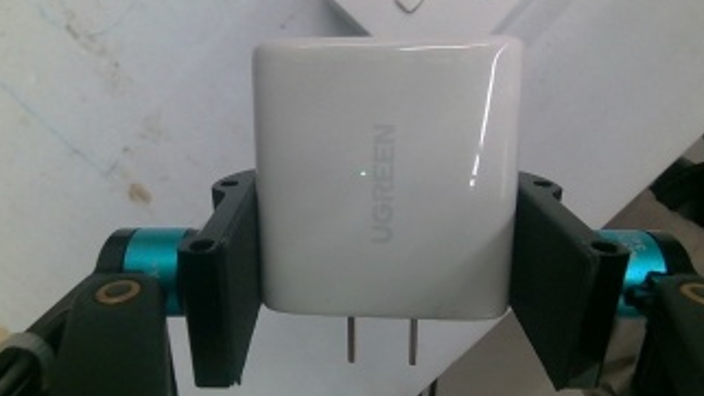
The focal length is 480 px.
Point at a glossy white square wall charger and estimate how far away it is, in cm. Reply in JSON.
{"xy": [385, 114], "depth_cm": 8.6}
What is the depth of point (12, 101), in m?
0.296
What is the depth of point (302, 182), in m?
0.089
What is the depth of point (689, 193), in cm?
52.1
